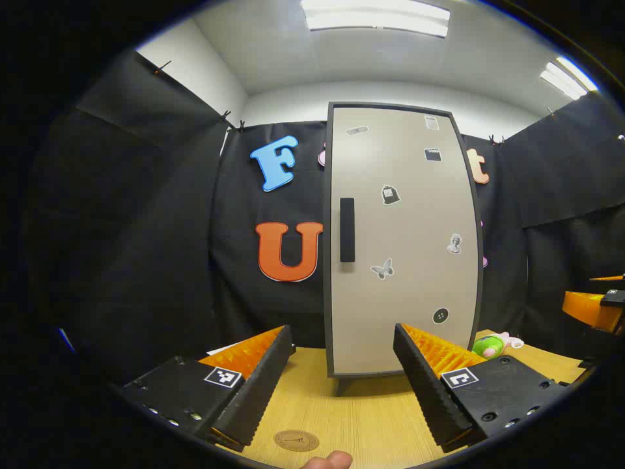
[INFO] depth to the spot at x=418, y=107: 47.2 centimetres
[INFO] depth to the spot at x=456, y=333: 36.2 centimetres
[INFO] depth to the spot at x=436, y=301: 38.6 centimetres
